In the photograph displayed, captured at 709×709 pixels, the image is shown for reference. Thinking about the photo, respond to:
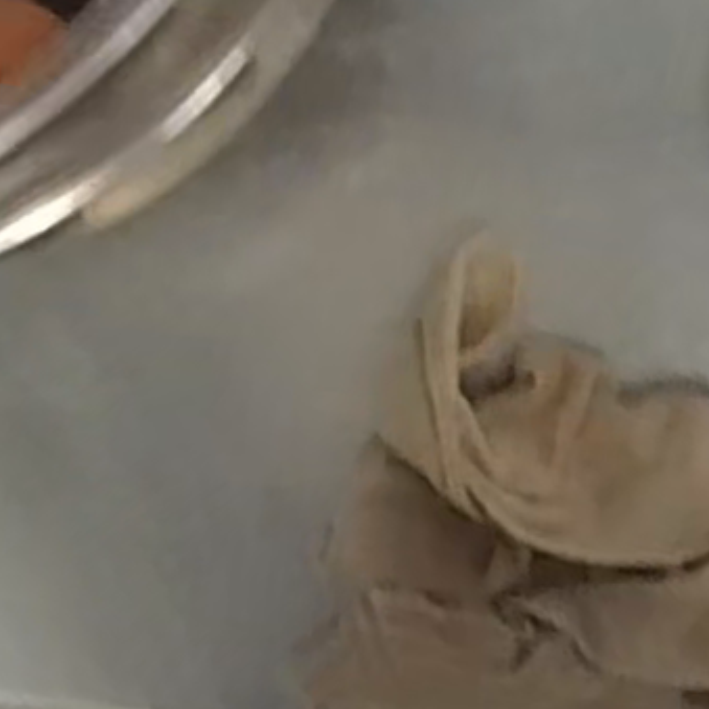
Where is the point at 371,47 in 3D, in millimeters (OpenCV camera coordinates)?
(6, -115, 558)

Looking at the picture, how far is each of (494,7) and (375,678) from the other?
0.247 meters

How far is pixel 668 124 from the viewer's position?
0.548 meters

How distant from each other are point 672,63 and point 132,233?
0.691 feet

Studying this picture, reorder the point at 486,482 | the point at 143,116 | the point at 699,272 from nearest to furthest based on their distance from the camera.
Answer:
the point at 143,116 < the point at 486,482 < the point at 699,272

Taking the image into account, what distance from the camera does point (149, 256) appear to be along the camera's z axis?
0.565m

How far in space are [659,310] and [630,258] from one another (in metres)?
0.023

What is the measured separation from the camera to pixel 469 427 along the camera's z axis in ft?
1.641

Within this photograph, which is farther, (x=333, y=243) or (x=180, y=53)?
(x=333, y=243)

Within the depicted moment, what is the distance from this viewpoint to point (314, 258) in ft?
1.865

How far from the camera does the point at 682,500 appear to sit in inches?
20.52

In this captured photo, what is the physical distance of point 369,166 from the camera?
56.4cm

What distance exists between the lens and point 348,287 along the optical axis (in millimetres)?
570

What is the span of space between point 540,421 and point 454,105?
0.411 feet

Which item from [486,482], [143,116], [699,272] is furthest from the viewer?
[699,272]

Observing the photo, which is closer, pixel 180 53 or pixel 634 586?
pixel 180 53

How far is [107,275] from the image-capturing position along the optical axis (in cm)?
56.8

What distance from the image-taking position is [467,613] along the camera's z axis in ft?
1.674

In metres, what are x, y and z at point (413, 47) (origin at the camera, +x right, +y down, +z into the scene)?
(0.022, -0.115, 0.557)

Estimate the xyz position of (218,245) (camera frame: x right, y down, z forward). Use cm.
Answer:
(-5.0, -4.1, 56.4)

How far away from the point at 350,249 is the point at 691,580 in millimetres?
175

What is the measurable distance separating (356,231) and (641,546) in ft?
0.519
